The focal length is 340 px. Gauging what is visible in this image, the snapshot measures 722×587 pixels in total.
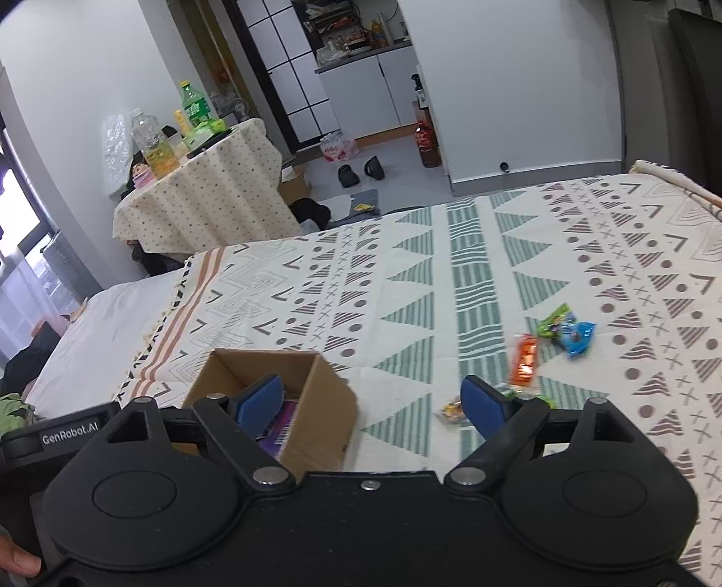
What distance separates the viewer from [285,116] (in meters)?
2.974

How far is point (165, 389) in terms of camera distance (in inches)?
19.65

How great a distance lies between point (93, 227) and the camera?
1249 mm

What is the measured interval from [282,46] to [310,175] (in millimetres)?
1460

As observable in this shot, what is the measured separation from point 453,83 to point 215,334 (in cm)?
133.4

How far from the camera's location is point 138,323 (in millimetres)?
720

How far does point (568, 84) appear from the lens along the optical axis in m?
1.072

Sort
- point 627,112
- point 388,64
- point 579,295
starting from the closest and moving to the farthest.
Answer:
1. point 579,295
2. point 627,112
3. point 388,64

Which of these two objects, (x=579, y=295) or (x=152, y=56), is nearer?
(x=579, y=295)

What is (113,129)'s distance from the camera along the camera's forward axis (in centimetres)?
126.2

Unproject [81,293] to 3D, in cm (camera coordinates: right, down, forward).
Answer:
(-198.0, -2.5, 167.9)

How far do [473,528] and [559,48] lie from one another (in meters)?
1.637

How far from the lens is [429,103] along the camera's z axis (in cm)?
133.8

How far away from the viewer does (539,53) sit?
1007mm

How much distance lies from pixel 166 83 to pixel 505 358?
1893 millimetres

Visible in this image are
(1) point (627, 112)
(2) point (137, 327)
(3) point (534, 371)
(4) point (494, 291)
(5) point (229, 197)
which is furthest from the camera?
(1) point (627, 112)

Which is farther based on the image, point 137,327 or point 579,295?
point 137,327

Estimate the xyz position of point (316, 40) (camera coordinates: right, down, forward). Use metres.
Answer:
(-0.486, -2.304, 2.354)

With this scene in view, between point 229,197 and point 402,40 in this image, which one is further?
point 402,40

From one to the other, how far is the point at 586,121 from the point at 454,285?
54.71 inches

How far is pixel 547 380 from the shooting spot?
0.298 metres

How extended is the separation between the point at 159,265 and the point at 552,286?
1.528 metres

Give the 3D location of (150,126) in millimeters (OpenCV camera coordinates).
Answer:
(-605, -470, 693)
